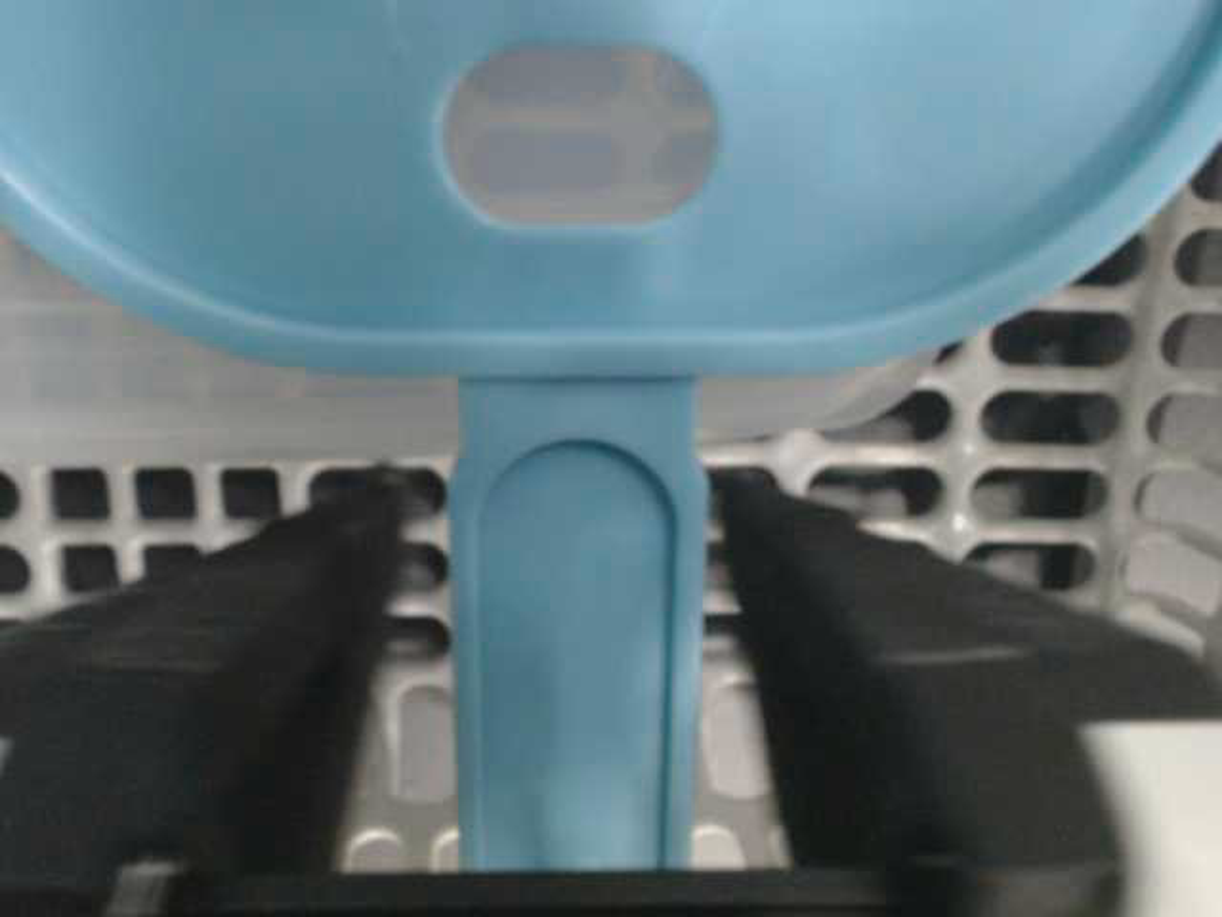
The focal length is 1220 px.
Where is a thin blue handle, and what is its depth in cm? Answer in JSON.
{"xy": [575, 633], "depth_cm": 12.4}
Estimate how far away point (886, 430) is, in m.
0.209
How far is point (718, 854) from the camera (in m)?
0.212
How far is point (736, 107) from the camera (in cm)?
10.7
